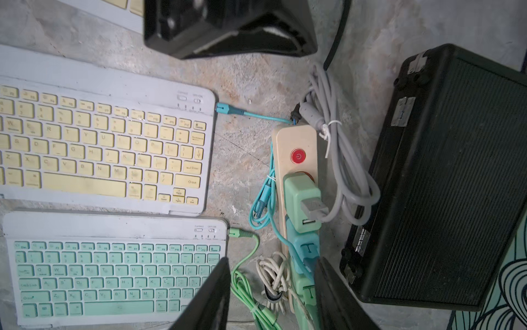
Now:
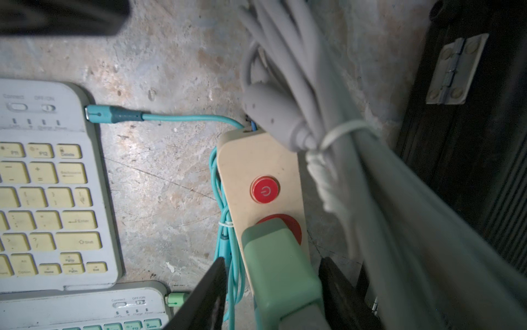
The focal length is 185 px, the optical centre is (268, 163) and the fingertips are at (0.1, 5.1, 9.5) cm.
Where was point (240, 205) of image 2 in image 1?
[284, 162]
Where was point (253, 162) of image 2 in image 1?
[294, 139]
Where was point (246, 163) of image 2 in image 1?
[291, 139]
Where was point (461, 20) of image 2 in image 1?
[406, 88]
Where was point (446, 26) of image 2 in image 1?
[401, 90]
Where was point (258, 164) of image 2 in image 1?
[296, 140]
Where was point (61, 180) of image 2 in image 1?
[190, 141]
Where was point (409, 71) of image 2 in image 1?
[383, 109]
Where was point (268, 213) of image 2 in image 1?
[298, 170]
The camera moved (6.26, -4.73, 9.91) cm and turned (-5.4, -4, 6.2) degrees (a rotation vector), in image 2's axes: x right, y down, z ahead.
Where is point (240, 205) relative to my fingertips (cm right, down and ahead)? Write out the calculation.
Match in image 1: (284, 162)
Lens distortion: small
With the camera's turn undone = (284, 162) rotated by (5.4, 4, -6.2) degrees = (296, 142)
Shift in y = 142 − 205 = -63 px
Pixels from centre = 142 − 163 = -21 px
Depth = (focal length × move down − pixels from centre × move ahead) ÷ shift = (185 × (-4.73) − (-21) × 9.91) ÷ (-63) = (-875.05 − (-208.11)) ÷ (-63) = -666.94 ÷ (-63) = 10.6 cm
Right of the camera ≈ -1.6 cm
Down from the camera ≈ 2.2 cm
Offset = (right, down, depth) − fingertips = (-1.6, 2.2, 10.6) − (0.1, 5.1, 9.5) = (-1.7, -2.9, 1.1) cm
Between the fingers? no
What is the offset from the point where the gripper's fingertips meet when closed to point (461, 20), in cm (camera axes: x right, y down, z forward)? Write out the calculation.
Match in image 1: (406, 88)
Lens distortion: small
With the camera's turn undone = (406, 88) rotated by (5.4, 4, -6.2) degrees = (424, 45)
Shift in x = 424 − 461 = -37 px
Pixels from centre = 424 − 268 = 156 px
Depth = (focal length × move right − pixels from centre × move ahead) ÷ shift = (185 × 6.26 − 156 × 9.91) ÷ (-37) = (1158.1 − 1545.96) ÷ (-37) = -387.86 ÷ (-37) = 10.5 cm
Right of the camera ≈ 11.0 cm
Down from the camera ≈ -7.6 cm
Offset = (right, down, depth) − fingertips = (11.0, -7.6, 10.5) − (0.1, 5.1, 9.5) = (10.9, -12.7, 1.0) cm
Between the fingers? no
